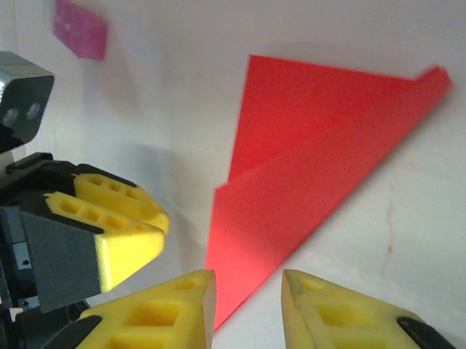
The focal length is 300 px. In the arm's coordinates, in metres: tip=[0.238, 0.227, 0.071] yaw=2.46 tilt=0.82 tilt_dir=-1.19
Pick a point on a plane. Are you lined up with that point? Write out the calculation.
Plane: pixel (308, 161)
Where the gripper would land if lowered vertically: (340, 241)
Error right in the picture ≈ -0.017 m
Error up in the picture ≈ 0.037 m
Picture right, in the arm's axes = (cos(yaw), sin(yaw)) = (cos(2.46), sin(2.46)) = (-0.777, 0.630)
Picture up, in the arm's axes = (-sin(yaw), cos(yaw)) = (-0.630, -0.777)
Move = error right × picture right + error up × picture up = -0.017 × (-0.777, 0.630) + 0.037 × (-0.630, -0.777) = (-0.010, -0.039) m
Target = tip + move = (0.238, 0.227) + (-0.010, -0.039) = (0.228, 0.188) m
Distance to move = √((-0.010)² + (-0.039)²) = 0.040 m
Lined up (within 0.02 m)? 0.040 ≥ 0.02, so no
